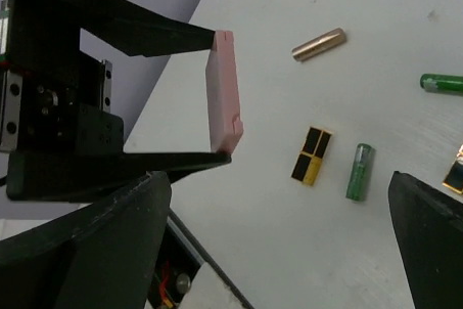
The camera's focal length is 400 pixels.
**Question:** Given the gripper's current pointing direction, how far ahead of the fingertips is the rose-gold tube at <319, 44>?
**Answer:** Approximately 14.5 inches.

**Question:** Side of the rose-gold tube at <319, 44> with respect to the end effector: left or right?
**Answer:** Right.

